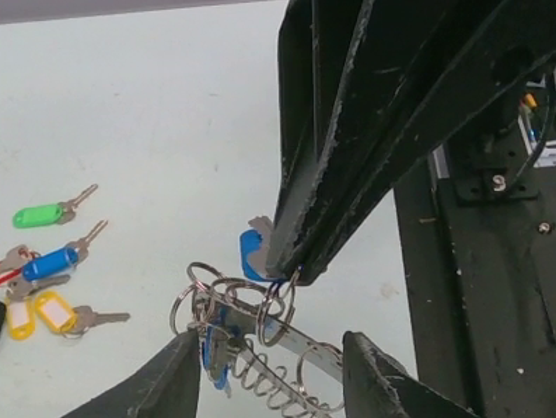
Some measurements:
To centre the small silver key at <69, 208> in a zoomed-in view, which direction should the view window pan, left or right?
Left.
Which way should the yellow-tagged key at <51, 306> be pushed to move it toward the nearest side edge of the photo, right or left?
Left.
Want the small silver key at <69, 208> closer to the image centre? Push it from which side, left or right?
Left.
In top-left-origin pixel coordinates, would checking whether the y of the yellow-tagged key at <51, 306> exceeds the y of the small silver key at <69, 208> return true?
Yes.
